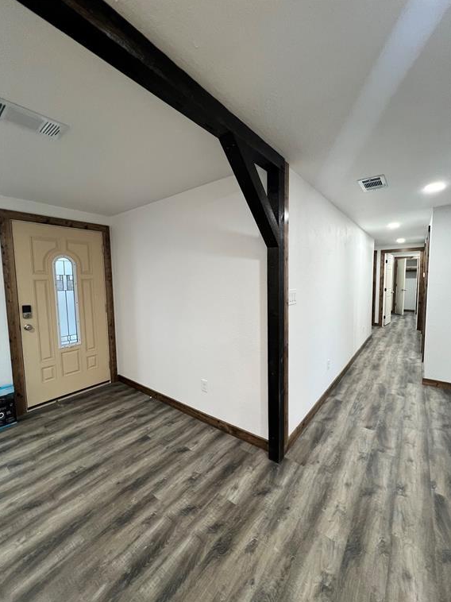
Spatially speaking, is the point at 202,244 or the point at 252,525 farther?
the point at 202,244

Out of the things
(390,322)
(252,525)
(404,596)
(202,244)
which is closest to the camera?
(404,596)

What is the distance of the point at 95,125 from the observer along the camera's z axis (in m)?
1.48

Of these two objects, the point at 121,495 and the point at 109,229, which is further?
the point at 109,229

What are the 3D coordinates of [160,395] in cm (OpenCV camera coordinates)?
(-80, 117, 311)

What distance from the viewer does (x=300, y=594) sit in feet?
3.96

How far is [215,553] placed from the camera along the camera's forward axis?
4.55ft

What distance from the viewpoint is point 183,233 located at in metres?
2.67

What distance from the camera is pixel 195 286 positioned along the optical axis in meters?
2.61

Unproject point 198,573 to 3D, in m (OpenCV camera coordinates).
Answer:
(-0.14, 1.41, 1.30)

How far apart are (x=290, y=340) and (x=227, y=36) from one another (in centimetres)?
193

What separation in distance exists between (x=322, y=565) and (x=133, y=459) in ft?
5.02

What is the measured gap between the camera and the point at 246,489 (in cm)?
181

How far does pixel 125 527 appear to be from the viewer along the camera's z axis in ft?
5.07

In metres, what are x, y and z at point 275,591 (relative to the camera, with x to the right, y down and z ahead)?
(0.25, 1.41, 1.22)

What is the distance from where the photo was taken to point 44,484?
1886 millimetres

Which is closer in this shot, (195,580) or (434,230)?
(195,580)

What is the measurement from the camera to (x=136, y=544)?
56.8 inches

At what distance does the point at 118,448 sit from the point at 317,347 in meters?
2.21

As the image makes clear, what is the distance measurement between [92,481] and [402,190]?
3907mm

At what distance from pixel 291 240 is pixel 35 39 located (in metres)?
1.81

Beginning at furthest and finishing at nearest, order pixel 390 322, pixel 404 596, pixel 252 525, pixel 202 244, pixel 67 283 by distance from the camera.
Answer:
pixel 390 322, pixel 67 283, pixel 202 244, pixel 252 525, pixel 404 596

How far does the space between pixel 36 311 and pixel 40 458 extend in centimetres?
161
